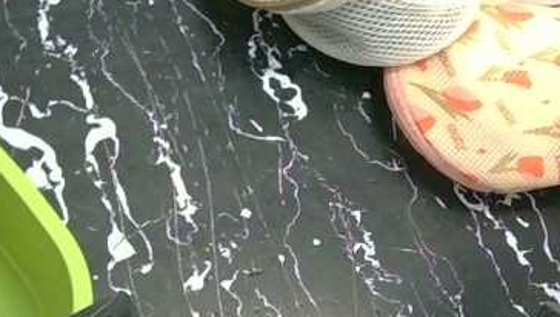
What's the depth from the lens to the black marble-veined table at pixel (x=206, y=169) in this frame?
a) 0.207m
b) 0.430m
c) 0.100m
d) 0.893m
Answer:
b
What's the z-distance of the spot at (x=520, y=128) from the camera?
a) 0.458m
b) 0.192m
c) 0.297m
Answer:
a
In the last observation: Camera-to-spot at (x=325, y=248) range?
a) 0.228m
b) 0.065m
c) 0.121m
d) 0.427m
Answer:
d
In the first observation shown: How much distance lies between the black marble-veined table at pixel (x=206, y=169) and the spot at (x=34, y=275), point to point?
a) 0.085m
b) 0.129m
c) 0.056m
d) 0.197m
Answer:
b
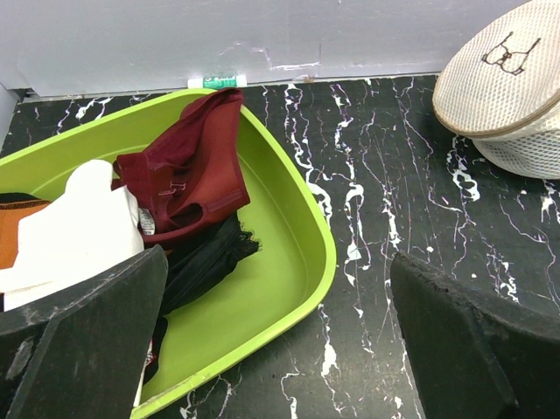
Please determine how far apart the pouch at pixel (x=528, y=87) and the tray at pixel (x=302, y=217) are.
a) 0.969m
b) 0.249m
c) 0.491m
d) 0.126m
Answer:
b
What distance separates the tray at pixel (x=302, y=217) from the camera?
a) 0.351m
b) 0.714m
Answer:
a
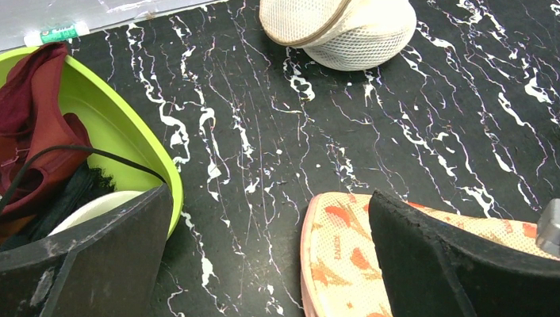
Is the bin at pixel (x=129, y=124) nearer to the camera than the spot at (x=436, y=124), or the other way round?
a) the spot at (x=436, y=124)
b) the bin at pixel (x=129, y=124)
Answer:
b
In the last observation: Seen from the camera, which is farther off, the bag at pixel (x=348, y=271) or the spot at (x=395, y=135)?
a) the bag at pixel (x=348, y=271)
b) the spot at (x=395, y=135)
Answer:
b
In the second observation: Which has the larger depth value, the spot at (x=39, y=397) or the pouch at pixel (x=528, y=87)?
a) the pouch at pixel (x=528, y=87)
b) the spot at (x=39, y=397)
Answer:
a
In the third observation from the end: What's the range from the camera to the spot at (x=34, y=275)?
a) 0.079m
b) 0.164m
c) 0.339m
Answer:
c
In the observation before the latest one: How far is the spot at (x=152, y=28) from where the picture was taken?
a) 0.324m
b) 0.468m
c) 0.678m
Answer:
b
